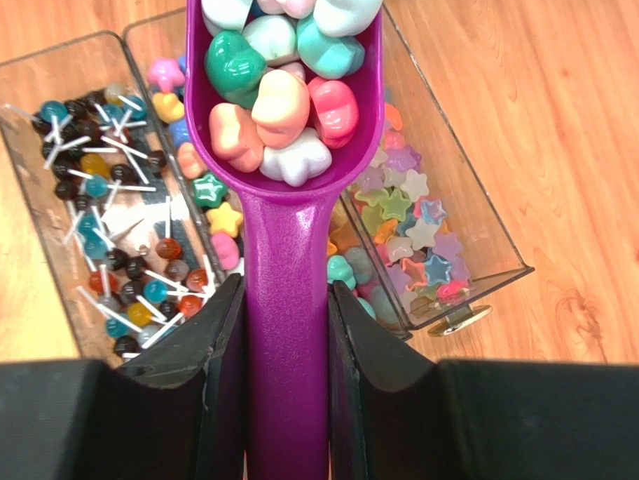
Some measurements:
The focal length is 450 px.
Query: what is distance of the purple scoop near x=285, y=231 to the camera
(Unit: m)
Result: about 0.113 metres
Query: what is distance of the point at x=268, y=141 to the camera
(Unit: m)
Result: about 0.112 metres
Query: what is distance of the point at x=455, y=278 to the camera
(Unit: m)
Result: about 0.304 metres
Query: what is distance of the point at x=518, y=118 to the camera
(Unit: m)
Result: about 0.355 metres
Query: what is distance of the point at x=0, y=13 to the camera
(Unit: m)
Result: about 0.304 metres
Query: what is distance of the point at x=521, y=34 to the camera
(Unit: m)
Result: about 0.372 metres
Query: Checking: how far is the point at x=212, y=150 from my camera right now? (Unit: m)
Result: about 0.112 metres
